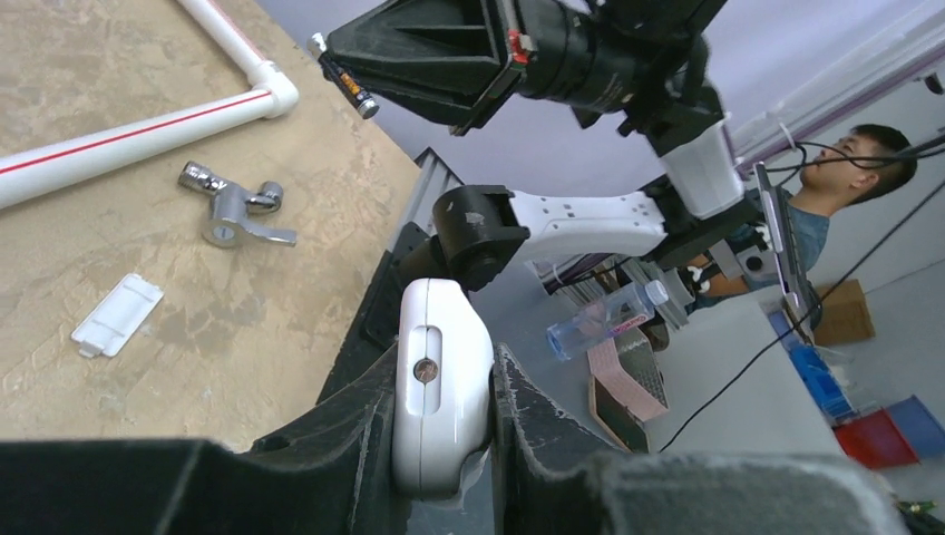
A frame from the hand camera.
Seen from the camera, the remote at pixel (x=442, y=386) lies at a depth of 9.8 cm.
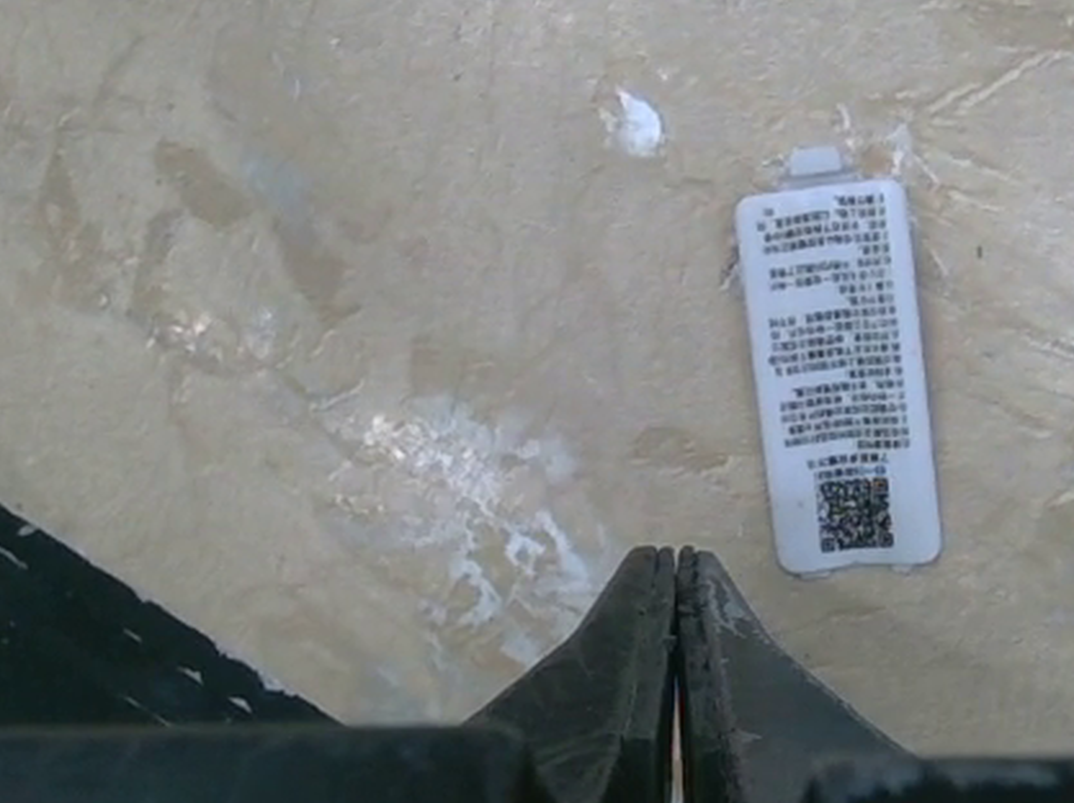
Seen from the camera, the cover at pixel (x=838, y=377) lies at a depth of 16.2 cm.
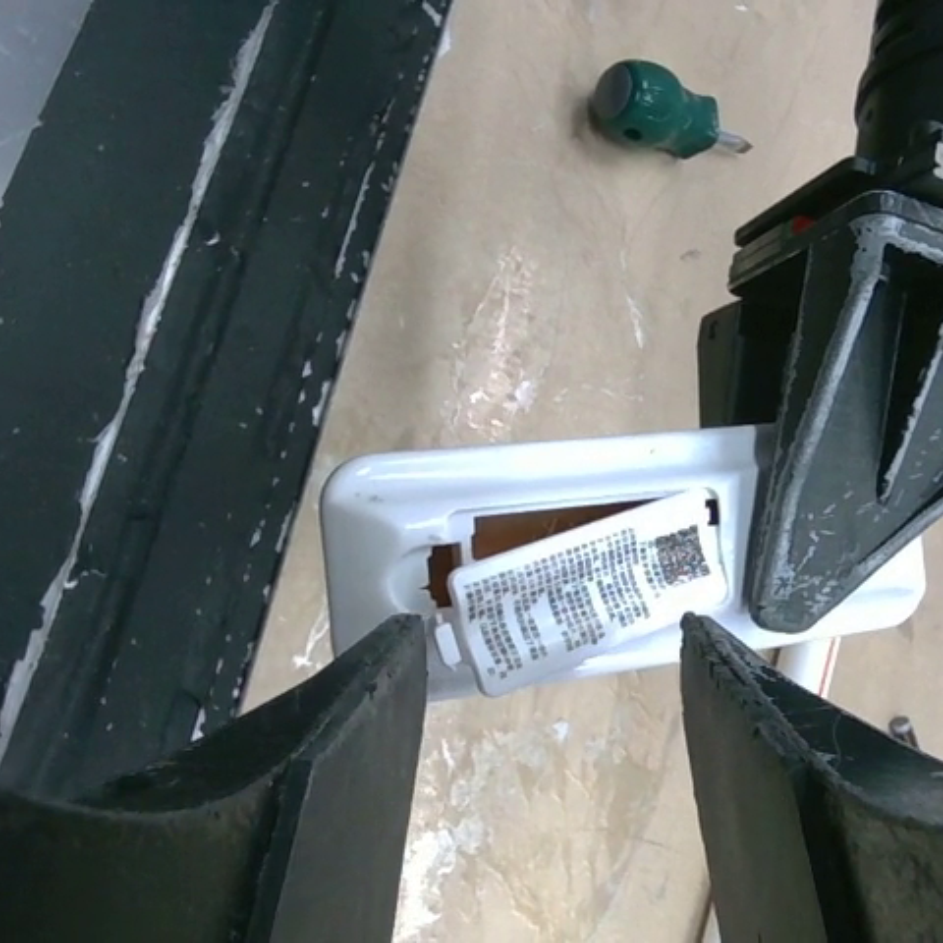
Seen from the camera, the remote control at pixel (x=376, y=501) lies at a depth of 15.7 cm.
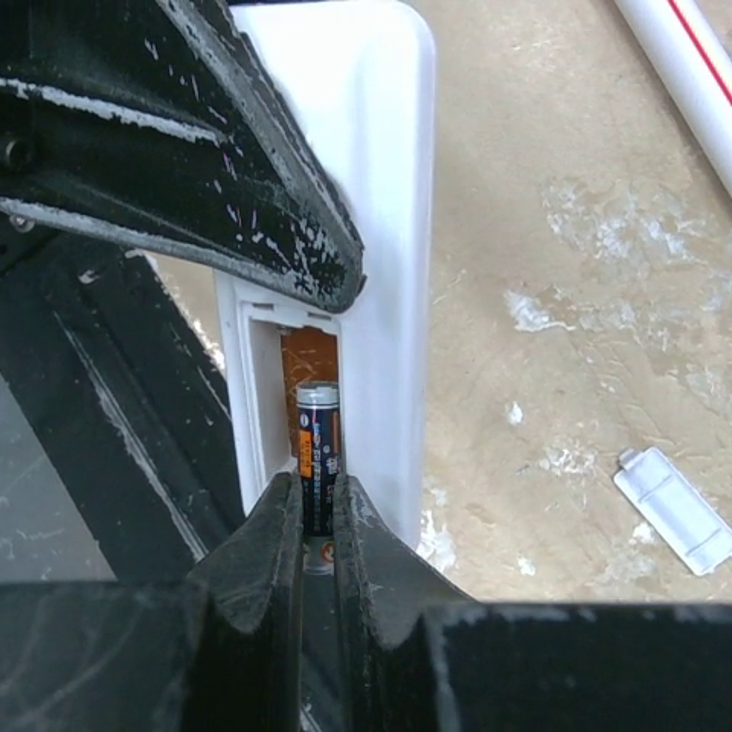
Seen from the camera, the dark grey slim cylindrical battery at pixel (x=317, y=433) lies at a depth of 13.8 cm.
